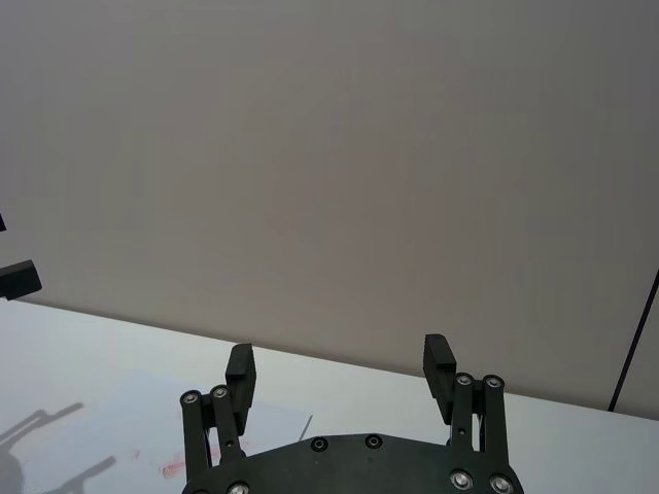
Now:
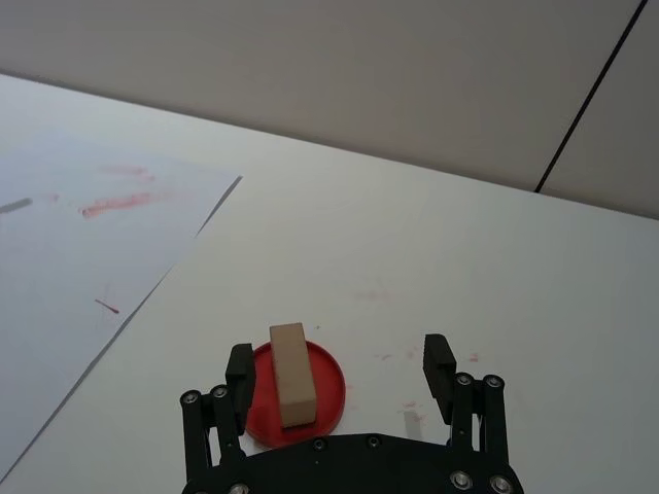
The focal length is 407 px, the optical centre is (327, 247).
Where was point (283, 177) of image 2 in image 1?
[352, 415]
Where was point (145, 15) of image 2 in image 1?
[227, 272]
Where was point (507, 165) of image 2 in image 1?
[572, 388]
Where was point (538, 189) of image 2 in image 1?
[611, 411]
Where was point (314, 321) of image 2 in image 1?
out of view
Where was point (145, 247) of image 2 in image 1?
out of view
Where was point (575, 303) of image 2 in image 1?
out of view
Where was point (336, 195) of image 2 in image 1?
[406, 433]
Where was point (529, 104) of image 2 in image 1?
[583, 335]
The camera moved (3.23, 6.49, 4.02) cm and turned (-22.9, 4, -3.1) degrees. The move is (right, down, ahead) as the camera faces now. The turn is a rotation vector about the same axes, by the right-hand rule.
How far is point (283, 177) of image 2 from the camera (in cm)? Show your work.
Match in image 1: (352, 415)
Lens distortion: small
With the camera's turn undone = (352, 415) rotated by (22.9, -4, 3.1) degrees = (318, 244)
Parallax in y = 244 − 177 = 67 px
Pixels from centre = 244 − 247 = -3 px
Depth = (focal length × move down − pixels from centre × move ahead) / parallax = (407 × 6.49 − (-3) × 4.02) / 67 = (2641.43 − (-12.06)) / 67 = 2653.49 / 67 = 39.6 cm
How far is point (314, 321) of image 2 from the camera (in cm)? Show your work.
Match in image 1: out of view, so can't triangulate
Depth by eye ≈ 27.6 cm
